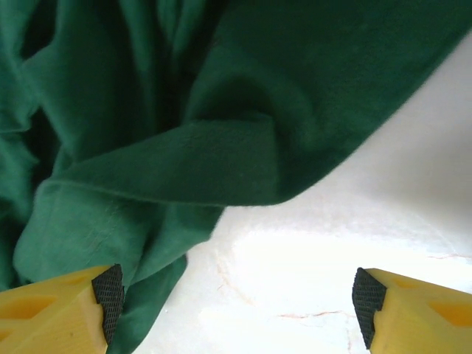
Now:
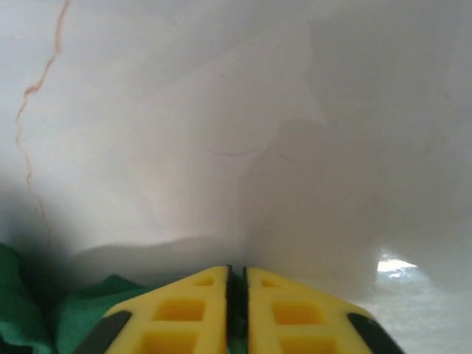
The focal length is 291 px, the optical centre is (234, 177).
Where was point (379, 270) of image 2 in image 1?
out of view
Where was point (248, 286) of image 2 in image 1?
on the gripper
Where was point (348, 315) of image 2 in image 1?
on the gripper
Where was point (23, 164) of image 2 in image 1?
out of view
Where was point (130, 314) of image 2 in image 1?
on the gripper
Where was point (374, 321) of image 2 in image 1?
on the gripper
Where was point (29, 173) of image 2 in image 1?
out of view
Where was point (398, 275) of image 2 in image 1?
out of view
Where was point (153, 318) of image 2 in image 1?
on the gripper
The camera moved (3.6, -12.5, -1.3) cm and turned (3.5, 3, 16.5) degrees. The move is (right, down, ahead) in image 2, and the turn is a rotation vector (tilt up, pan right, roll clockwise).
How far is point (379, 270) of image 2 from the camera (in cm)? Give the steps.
In image 1: out of view, so can't triangulate
Depth by eye ≈ 8.0 cm
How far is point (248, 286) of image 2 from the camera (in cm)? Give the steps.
In image 1: it moves with the camera, so can't triangulate
Depth by eye ≈ 7.6 cm
